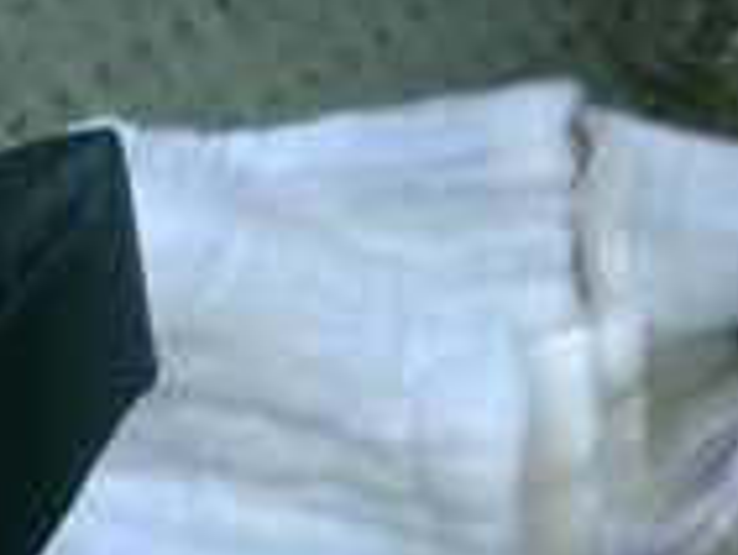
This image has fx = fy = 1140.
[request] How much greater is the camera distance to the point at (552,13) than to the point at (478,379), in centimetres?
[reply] 8.0 cm
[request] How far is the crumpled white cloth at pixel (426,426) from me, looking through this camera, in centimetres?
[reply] 16.4 cm
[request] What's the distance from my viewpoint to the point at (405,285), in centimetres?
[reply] 17.4 cm
